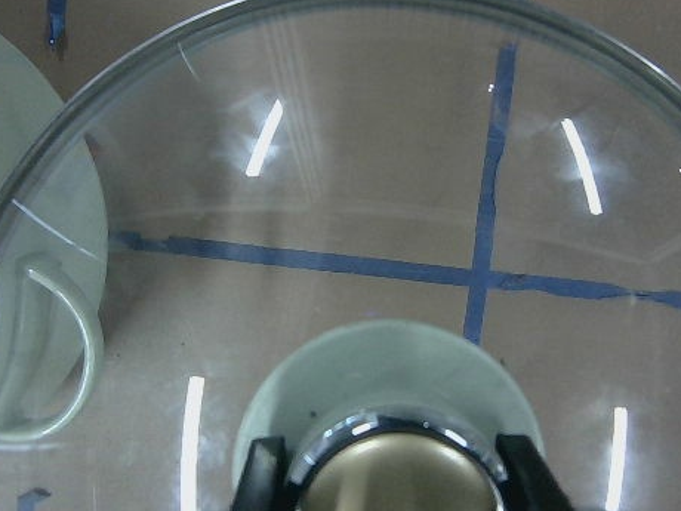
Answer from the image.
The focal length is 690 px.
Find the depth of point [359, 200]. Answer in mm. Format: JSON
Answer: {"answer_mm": 373}
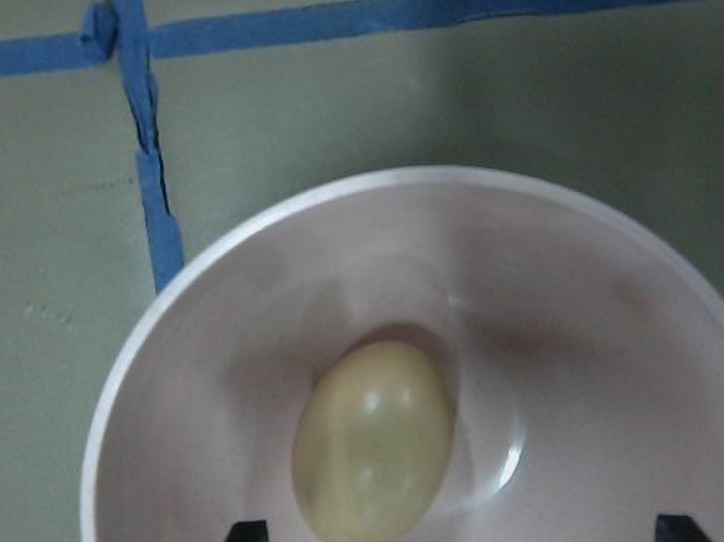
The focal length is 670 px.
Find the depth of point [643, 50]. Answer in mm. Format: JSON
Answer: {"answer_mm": 196}
